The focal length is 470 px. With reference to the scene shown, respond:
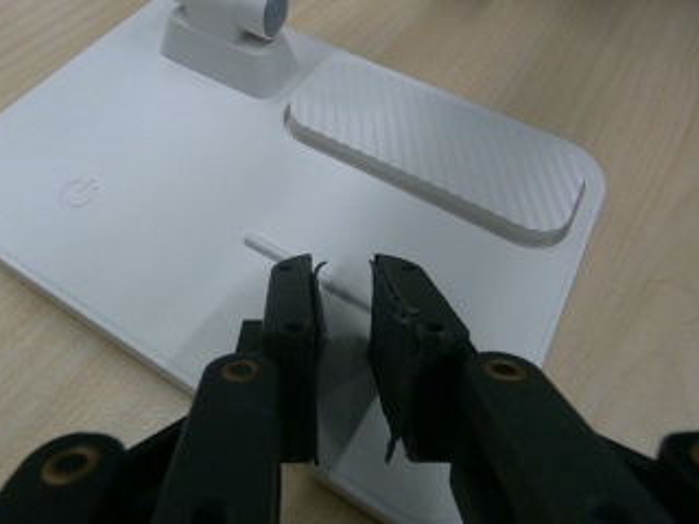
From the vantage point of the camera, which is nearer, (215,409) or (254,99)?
(215,409)

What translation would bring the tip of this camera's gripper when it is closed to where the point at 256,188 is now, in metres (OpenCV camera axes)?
(-0.026, -0.027, 0.018)

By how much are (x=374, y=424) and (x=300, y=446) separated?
0.032m

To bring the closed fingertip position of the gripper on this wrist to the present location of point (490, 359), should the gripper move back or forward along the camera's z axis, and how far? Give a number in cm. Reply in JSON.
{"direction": "back", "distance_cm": 4.3}

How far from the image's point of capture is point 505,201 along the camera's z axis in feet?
0.430

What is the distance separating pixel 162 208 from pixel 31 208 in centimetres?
3.5

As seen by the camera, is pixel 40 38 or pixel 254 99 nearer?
pixel 254 99

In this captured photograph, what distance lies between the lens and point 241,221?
12.5 cm

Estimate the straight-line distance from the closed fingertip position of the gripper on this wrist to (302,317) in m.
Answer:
0.038

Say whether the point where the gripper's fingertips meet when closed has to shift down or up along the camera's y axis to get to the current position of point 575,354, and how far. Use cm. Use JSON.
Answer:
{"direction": "down", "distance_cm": 1.8}

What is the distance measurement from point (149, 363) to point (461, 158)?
3.93 inches

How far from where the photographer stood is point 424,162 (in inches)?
5.34

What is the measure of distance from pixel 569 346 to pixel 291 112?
103 mm

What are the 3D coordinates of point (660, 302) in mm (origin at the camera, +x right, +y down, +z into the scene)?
(90, 12, 146)

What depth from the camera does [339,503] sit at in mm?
104

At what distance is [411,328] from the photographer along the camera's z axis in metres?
0.074

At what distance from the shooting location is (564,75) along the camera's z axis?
0.662 ft

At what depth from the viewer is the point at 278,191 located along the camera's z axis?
13.2cm

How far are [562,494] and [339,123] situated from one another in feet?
0.378

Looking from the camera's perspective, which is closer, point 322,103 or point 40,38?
point 322,103

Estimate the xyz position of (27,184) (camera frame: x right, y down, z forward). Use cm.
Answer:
(-8.9, -2.2, 12.3)

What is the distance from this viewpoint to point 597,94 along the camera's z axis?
0.646 ft

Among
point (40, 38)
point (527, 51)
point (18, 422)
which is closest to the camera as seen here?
point (18, 422)

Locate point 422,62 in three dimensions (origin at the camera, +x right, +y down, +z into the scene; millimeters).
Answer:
(29, -81, 196)

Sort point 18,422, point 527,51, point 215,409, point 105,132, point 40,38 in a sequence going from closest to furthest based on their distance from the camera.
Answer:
point 215,409 < point 18,422 < point 105,132 < point 40,38 < point 527,51

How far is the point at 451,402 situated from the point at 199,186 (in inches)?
3.57

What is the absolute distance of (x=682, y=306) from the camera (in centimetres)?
14.6
